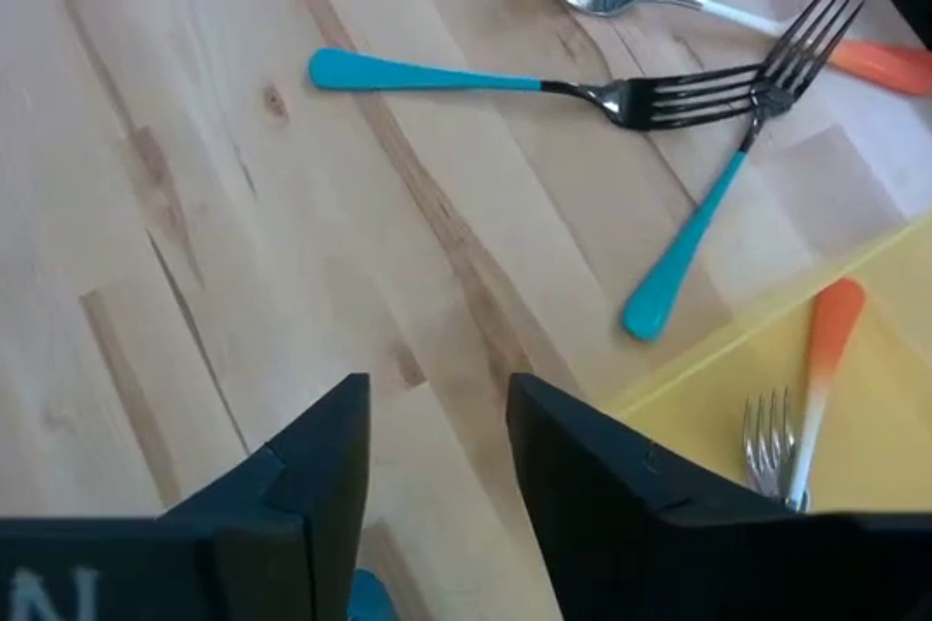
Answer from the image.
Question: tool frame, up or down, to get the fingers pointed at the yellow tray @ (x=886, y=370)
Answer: down

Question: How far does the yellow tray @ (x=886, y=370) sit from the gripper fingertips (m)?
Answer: about 0.233m

